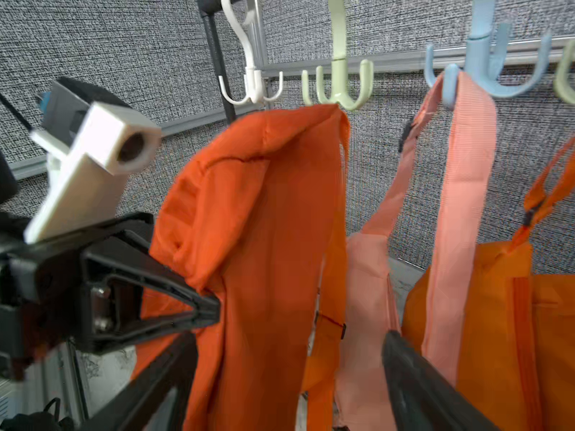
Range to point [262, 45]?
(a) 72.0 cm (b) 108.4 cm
a

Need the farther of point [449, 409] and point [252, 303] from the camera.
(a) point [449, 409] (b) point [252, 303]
b

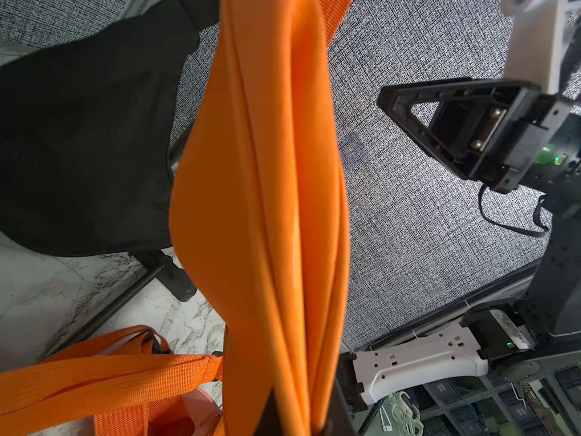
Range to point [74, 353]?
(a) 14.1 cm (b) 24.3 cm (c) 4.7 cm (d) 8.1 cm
b

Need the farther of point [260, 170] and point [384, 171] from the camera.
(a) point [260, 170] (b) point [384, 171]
b

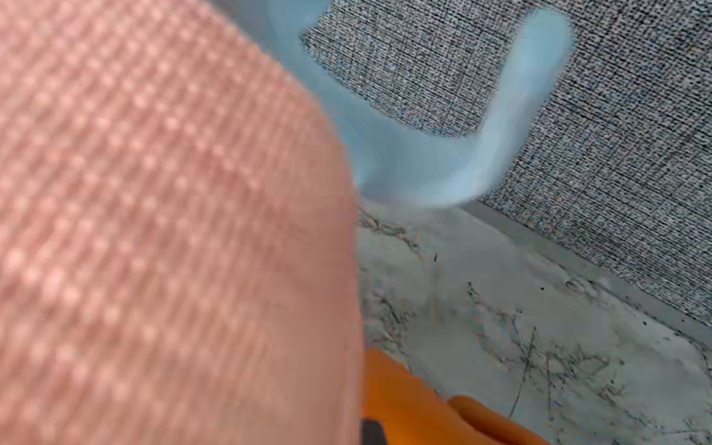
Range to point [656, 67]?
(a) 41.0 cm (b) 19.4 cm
a

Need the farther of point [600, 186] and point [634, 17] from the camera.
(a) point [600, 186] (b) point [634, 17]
a

